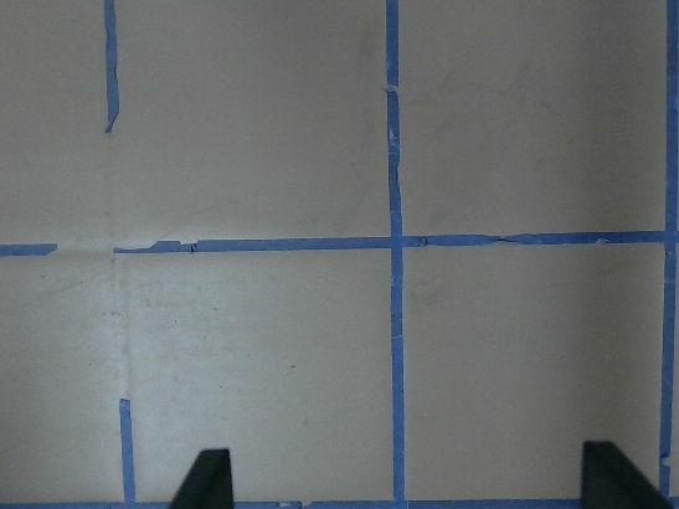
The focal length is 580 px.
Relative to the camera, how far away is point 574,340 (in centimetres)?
50.6

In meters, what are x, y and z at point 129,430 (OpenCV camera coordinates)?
(-0.191, 0.160, 0.535)

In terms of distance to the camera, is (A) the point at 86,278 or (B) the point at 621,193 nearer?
(B) the point at 621,193

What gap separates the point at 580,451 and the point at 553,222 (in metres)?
0.208

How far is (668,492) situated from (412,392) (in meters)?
0.249

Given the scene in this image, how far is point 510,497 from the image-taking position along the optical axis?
20.48 inches

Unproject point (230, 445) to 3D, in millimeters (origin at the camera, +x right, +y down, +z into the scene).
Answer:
(-99, 174, 531)

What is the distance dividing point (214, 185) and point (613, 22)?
1.218 feet

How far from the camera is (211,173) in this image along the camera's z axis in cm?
51.2

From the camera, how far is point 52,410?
53.7 cm

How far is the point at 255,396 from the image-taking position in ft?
1.726

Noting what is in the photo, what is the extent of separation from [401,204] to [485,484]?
265mm

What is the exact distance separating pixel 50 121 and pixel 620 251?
51.3 cm

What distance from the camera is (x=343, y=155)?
50.4cm

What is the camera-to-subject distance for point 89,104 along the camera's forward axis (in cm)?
51.3

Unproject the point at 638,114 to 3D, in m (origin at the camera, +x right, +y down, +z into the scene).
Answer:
(0.257, -0.120, 0.487)

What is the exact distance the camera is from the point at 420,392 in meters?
0.517

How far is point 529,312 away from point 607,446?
38.2 cm

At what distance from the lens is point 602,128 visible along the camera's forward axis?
48.9 centimetres
